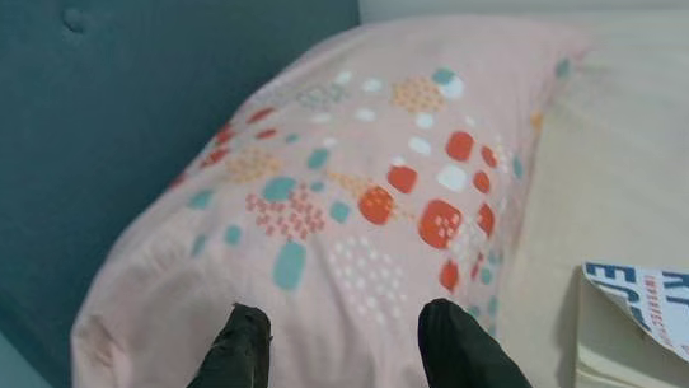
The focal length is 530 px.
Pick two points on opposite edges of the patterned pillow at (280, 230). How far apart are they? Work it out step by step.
Physical size ≈ 29.6 cm
Endpoints: (164, 196), (494, 295)
Size in pixels = √((494 − 164)² + (295 − 196)²) = 345 px
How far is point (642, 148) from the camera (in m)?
0.59
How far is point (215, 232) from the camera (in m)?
0.42
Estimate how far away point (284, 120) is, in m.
0.50
